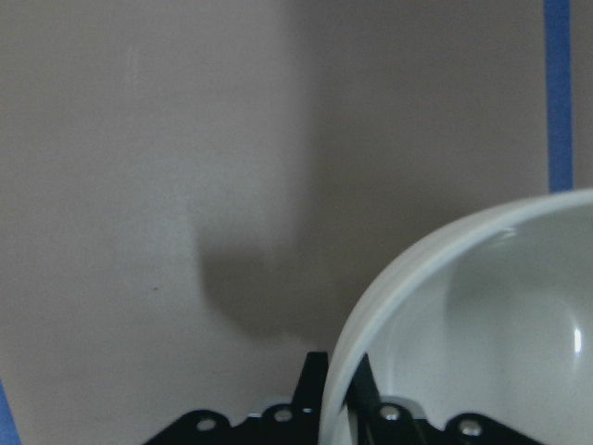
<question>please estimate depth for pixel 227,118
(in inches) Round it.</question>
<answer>Somewhere near 6 inches.</answer>
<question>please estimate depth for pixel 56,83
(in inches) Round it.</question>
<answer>Somewhere near 6 inches.</answer>
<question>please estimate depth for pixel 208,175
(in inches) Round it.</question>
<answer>Somewhere near 6 inches.</answer>
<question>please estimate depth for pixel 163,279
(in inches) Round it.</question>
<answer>Somewhere near 7 inches.</answer>
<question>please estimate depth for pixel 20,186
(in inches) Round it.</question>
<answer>Somewhere near 6 inches.</answer>
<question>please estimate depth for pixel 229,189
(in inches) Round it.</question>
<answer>Somewhere near 7 inches.</answer>
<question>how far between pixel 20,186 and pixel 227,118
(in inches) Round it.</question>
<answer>I get 3 inches.</answer>
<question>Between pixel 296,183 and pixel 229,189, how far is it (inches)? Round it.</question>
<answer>The distance is about 1 inch.</answer>
